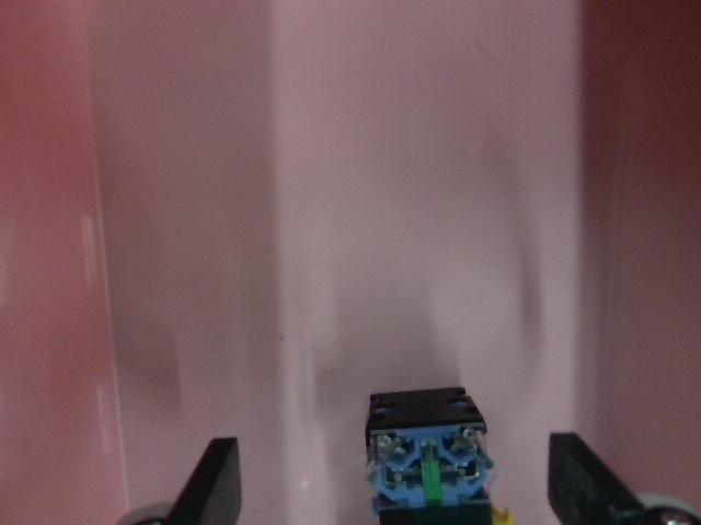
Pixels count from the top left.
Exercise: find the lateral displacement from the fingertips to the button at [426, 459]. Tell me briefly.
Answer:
That's 0.009 metres to the right.
